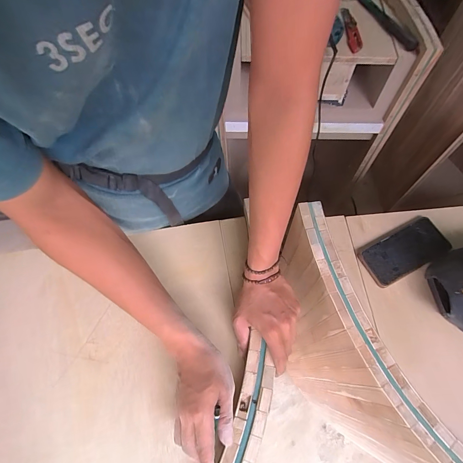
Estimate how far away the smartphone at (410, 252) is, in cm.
51.8
